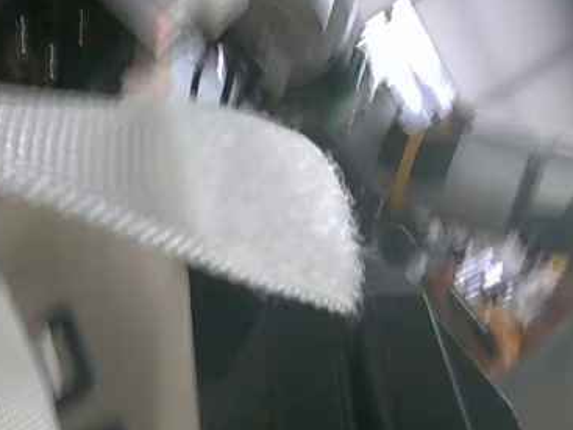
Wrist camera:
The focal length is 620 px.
Of the point at (567,241) and the point at (458,408), the one with the larger depth is the point at (567,241).
In camera coordinates, the point at (63,13) has a depth of seventeen centimetres.
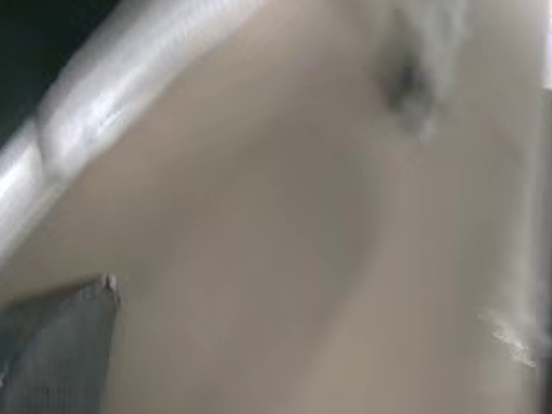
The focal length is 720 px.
Of the point at (529,411) and the point at (503,2), the one with the larger depth is the point at (503,2).
In camera coordinates, the point at (256,316) has a depth of twelve centimetres.
